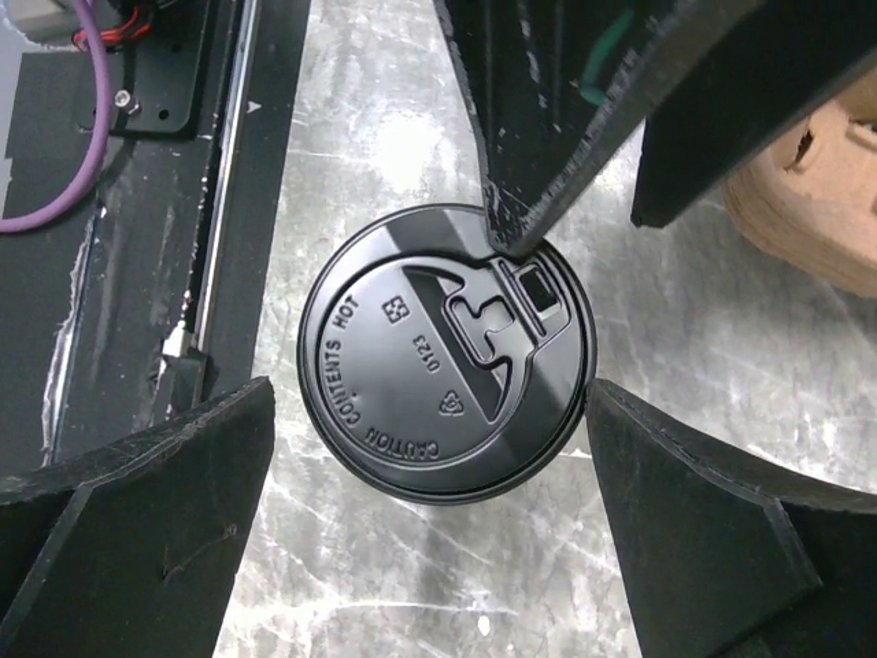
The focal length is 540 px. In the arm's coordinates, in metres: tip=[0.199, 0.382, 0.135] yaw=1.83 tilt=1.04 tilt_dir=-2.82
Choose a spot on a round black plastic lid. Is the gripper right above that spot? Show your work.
Round black plastic lid: at (448, 352)
Going straight down, the gripper lands at: (429, 392)
Gap right in the picture ≈ 0.005 m
Gap up in the picture ≈ 0.011 m
Picture right, in the arm's axes = (cos(yaw), sin(yaw)) = (cos(1.83), sin(1.83)) = (-0.256, 0.967)
Picture up, in the arm's axes = (-sin(yaw), cos(yaw)) = (-0.967, -0.256)
Move = gap right * picture right + gap up * picture up = 0.005 * (-0.256, 0.967) + 0.011 * (-0.967, -0.256) = (-0.012, 0.002) m
Goal = tip + move = (0.199, 0.382) + (-0.012, 0.002) = (0.187, 0.384) m
Distance to move = sqrt((-0.012)^2 + 0.002^2) = 0.012 m
Lined up (within 0.02 m)? 0.012 < 0.02, so yes
